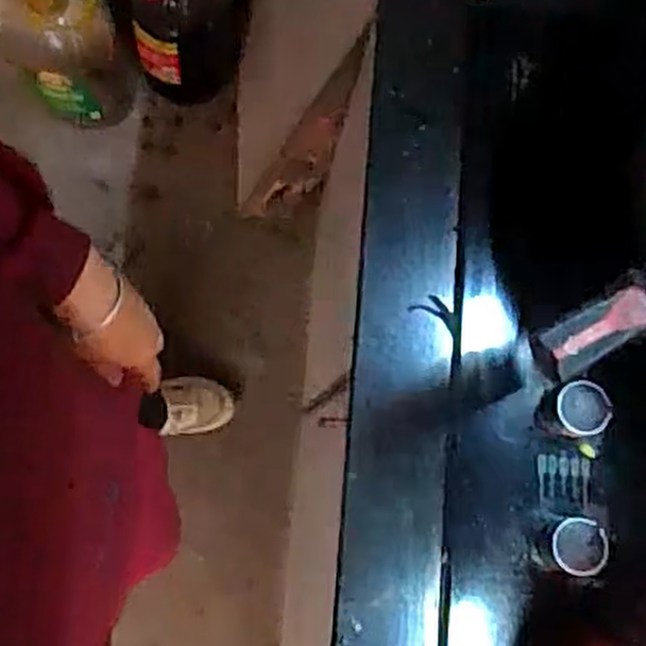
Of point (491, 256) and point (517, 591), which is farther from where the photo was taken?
point (491, 256)

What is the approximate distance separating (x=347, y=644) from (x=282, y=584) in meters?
0.81

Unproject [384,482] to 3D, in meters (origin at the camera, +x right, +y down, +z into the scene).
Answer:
(0.042, 0.117, 0.605)

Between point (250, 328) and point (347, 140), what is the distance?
1.235 ft

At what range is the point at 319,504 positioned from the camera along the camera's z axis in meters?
1.40

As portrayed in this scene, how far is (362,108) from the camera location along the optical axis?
1266 millimetres

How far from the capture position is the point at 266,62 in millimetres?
1300

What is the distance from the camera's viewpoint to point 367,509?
603mm

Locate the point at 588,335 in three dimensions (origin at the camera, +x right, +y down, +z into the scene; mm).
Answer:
(139, 6, 446)

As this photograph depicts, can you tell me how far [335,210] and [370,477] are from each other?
32.68 inches

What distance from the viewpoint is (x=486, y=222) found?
2.803 feet

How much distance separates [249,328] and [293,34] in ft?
1.66

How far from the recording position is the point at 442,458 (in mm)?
606

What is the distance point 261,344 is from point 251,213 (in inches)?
9.25

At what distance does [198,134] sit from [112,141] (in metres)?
0.16

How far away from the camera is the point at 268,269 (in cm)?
142.8

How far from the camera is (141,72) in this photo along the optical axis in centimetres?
133.9

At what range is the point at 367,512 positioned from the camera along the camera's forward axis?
1.975ft

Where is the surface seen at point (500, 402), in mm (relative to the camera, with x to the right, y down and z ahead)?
(127, 57, 607)
